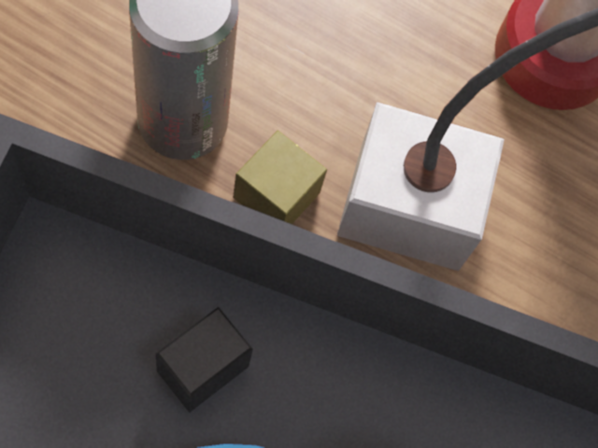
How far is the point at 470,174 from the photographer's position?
0.612 metres

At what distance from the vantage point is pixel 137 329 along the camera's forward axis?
0.618m

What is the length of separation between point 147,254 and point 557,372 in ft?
0.762

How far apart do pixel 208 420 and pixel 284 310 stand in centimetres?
7.4

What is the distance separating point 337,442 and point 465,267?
0.421 ft

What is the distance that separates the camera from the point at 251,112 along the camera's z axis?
0.675 meters

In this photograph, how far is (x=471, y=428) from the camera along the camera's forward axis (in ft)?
2.023

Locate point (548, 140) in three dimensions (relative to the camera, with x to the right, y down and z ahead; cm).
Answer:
(15.2, -5.1, 68.8)

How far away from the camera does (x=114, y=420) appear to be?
0.599 metres

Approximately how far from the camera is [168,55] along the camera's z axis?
1.777ft

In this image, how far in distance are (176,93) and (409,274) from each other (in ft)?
0.493

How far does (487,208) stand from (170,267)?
0.583 feet

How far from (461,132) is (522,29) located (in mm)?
95

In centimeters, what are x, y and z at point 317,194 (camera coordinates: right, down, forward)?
(1.1, -1.7, 65.4)

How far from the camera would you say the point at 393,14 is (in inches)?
27.91

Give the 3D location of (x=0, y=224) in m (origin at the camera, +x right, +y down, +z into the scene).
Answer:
(-0.159, 0.000, 0.605)

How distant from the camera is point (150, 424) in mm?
600

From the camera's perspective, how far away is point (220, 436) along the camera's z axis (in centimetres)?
60.2
